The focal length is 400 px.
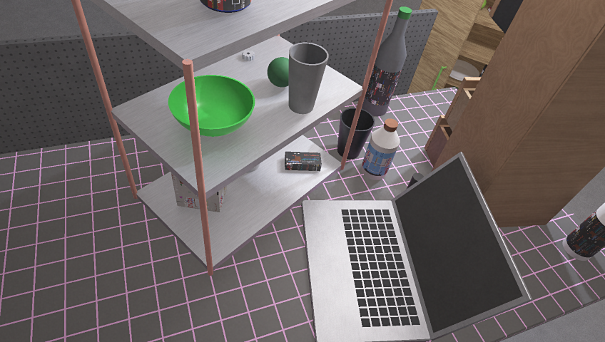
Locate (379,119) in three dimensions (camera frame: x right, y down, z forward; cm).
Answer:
(21.8, -14.7, 115.3)

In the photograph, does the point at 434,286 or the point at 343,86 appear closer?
the point at 434,286

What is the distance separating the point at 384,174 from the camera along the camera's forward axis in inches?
39.02

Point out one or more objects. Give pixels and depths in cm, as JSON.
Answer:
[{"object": "box", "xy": [302, 161], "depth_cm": 95.5}, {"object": "bottle", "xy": [387, 67], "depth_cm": 103.8}, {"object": "cup", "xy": [357, 135], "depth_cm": 95.7}, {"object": "laptop", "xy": [409, 262], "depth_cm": 83.8}]

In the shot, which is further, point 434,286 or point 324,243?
point 324,243

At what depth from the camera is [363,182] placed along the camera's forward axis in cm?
98.7

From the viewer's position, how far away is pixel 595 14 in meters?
0.56

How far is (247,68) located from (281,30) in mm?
318

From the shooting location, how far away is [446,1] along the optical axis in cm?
181.1

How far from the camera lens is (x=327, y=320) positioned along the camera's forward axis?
2.420ft

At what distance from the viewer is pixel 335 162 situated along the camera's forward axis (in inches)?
39.30

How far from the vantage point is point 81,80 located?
1.08m

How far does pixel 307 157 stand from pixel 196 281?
379mm

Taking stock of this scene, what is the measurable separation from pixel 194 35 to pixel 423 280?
2.012 feet

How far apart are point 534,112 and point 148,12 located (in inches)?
24.16

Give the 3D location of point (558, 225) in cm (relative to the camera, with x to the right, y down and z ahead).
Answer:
(61.2, 13.1, 96.9)

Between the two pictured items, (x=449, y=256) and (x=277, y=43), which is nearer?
(x=449, y=256)

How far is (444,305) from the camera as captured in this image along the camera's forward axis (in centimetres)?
73.8
